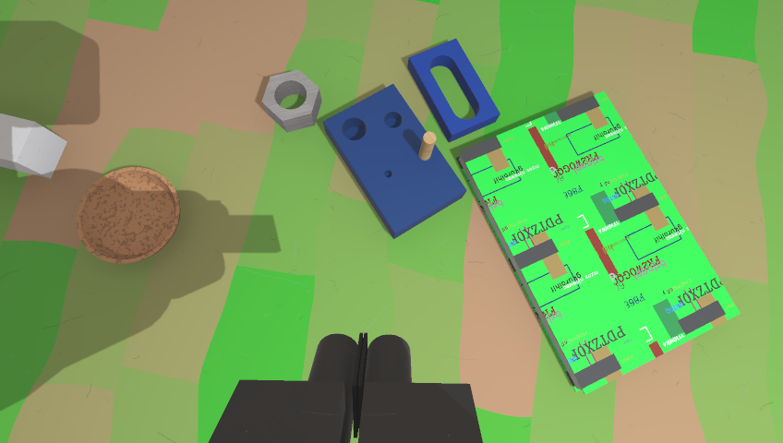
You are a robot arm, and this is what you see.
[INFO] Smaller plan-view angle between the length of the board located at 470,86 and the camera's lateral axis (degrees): 64
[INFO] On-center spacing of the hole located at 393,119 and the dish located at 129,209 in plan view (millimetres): 203
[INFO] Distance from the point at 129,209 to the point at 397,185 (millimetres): 198
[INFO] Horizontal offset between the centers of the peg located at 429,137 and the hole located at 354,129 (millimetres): 56
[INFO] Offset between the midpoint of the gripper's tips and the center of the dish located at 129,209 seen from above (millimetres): 193
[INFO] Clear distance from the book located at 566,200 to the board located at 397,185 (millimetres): 10
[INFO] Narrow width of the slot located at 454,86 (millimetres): 22
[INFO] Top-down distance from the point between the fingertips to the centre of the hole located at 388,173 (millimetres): 119
